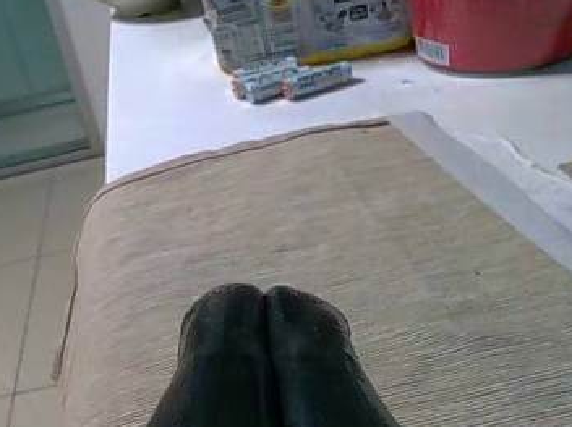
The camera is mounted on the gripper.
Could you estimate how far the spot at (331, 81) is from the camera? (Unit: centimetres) 45.4 centimetres
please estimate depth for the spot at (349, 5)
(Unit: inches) 18.7 inches
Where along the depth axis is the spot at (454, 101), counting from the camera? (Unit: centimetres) 41.2 centimetres
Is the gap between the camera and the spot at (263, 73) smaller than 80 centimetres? yep
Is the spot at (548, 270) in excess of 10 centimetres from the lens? yep
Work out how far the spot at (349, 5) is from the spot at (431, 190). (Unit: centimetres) 20.9 centimetres
